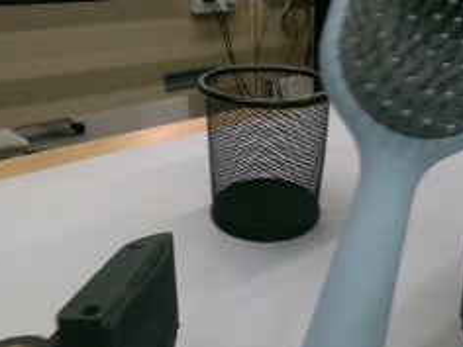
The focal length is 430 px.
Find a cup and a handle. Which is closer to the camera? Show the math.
Cup: at (265, 148), depth ≈ 26.1 cm
Handle: at (363, 265), depth ≈ 14.4 cm
Depths: 14.4 < 26.1
Closer: handle
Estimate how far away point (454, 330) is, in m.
0.23
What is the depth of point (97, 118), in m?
2.02
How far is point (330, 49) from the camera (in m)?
0.16
